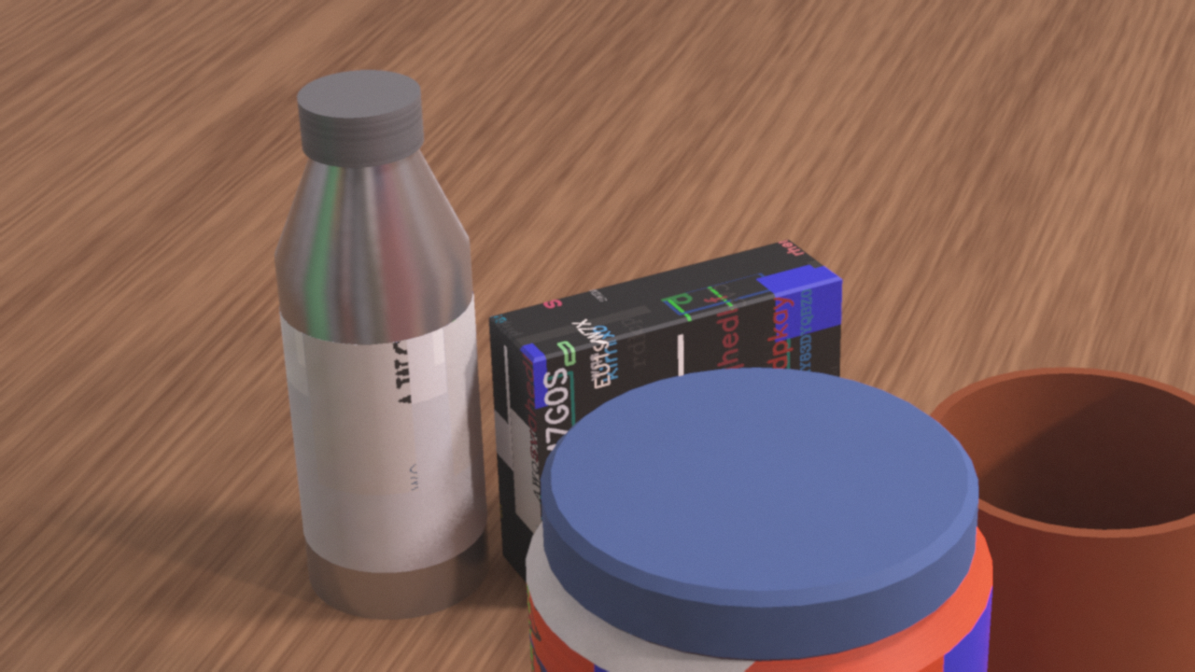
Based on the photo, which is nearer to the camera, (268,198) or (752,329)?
(752,329)

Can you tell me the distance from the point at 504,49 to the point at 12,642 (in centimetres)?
42.6

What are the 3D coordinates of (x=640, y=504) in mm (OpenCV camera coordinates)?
(8, 31, 413)

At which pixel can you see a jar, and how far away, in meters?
[758, 533], 0.404 meters

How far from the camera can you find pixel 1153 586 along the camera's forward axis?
1.612ft

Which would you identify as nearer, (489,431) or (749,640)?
(749,640)

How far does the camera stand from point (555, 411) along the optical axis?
0.575 metres

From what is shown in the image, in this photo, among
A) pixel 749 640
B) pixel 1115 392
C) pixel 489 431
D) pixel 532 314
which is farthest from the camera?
pixel 489 431

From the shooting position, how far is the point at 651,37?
95.9 cm

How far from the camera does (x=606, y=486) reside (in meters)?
0.419

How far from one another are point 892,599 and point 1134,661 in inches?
5.05

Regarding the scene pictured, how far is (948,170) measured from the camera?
0.834 m

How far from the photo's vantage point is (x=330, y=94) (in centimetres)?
55.3

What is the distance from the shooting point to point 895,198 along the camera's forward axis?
0.815 m

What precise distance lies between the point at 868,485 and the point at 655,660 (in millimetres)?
52

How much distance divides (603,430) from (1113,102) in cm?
50.3

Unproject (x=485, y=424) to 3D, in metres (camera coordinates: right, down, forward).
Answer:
(-0.034, 0.027, 0.685)

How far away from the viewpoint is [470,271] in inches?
22.59
